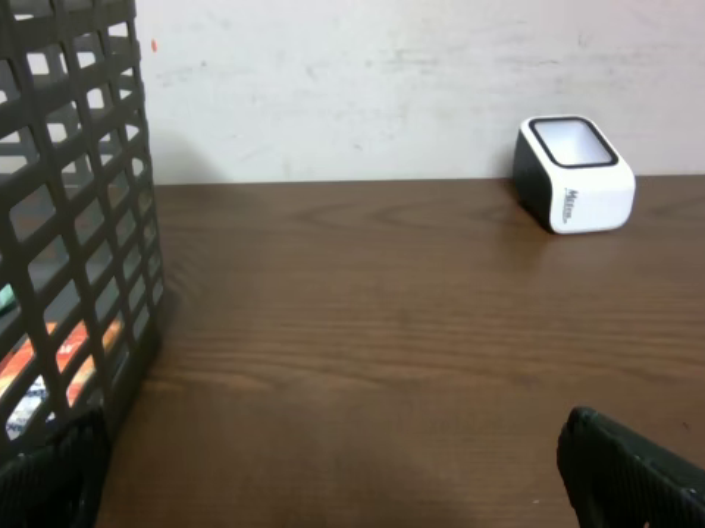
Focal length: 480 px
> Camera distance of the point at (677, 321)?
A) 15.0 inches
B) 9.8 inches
A
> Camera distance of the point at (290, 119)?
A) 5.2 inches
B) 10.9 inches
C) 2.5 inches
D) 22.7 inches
D
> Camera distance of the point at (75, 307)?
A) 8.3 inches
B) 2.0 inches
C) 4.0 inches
A
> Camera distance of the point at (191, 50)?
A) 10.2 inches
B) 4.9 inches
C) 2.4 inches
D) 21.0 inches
D
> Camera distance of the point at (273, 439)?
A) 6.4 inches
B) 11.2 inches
B
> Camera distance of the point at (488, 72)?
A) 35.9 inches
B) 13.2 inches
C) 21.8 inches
C
